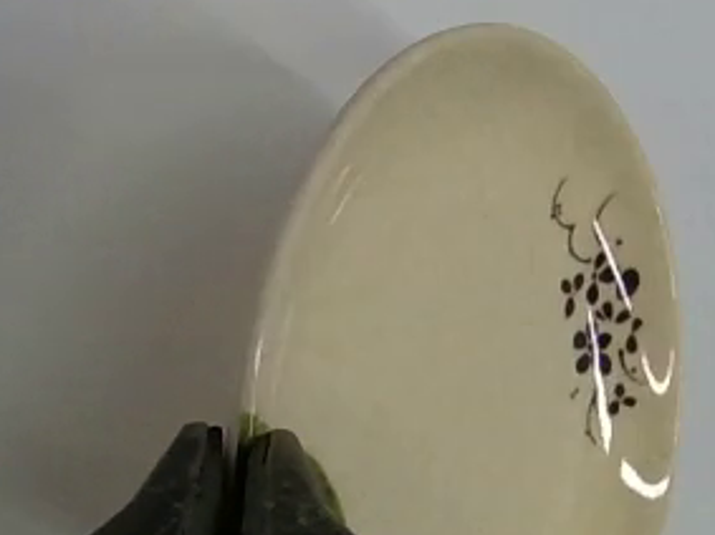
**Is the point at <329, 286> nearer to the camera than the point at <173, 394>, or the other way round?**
the point at <329, 286>

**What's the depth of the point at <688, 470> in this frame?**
around 34.9 cm

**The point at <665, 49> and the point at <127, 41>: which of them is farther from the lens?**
the point at <665, 49>

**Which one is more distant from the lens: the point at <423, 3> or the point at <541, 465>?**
the point at <423, 3>

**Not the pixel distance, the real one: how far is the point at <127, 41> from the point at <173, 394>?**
around 7.9 cm

